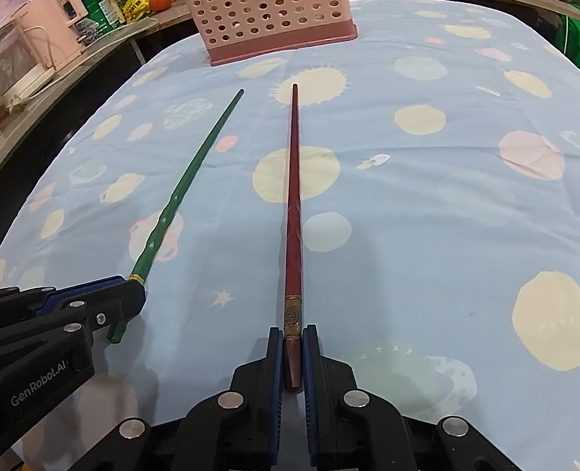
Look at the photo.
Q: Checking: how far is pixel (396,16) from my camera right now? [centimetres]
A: The depth is 35.0 centimetres.
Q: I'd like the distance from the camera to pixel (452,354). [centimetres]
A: That's 10.7 centimetres.
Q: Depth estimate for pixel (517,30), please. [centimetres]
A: It's 29.4 centimetres away.
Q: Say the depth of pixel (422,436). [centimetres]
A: Maybe 6.2 centimetres.
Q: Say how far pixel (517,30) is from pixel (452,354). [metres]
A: Estimated: 0.470 metres.
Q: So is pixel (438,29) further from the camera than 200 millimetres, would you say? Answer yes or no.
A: Yes.
